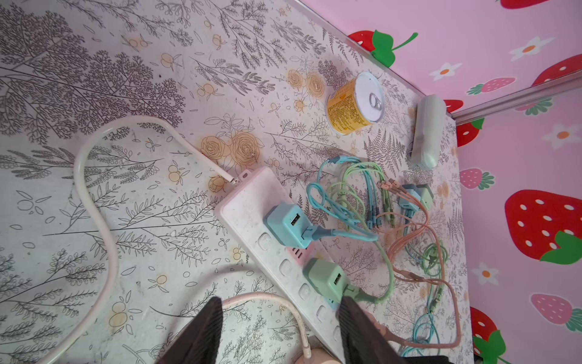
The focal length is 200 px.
Q1. If the yellow can at (352,104) is the target, is a rightward correction in the camera view the wrong move?
A1. no

Q2. If they were matching objects, which would take up fewer pixels in this wrist-camera shot, the blue plug at (288,225) or the yellow can at (352,104)?
A2. the yellow can

Q3. In a coordinate system for this image where y increases upward, would the blue plug at (288,225) get a lower y value than the yellow can at (352,104)?
A3. yes

Q4. If a second camera were placed far out along the first camera's view direction, facing back at it, which object would it see as more distant, the blue plug at (288,225) or the yellow can at (352,104)?
A4. the blue plug

